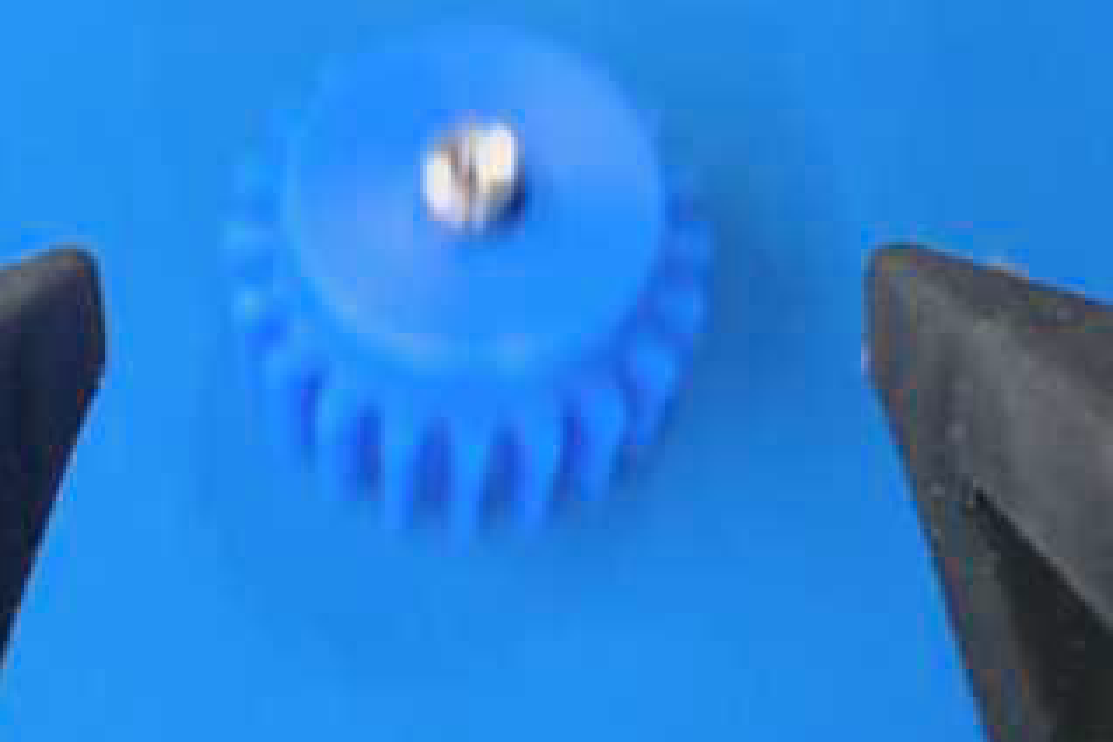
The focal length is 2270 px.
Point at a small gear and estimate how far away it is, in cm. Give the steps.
Pixel: (467, 243)
Opposite edges: (394, 47), (549, 511)
Span in pixels = sqrt((549 - 394)^2 + (511 - 47)^2) = 489 px
Real span: about 6.7 cm
Depth = focal length * real span / span in pixels = 2270 * 6.7 / 489 = 31.1 cm
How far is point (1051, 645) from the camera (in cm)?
13.2
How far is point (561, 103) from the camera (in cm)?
29.9
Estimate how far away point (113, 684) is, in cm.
30.6
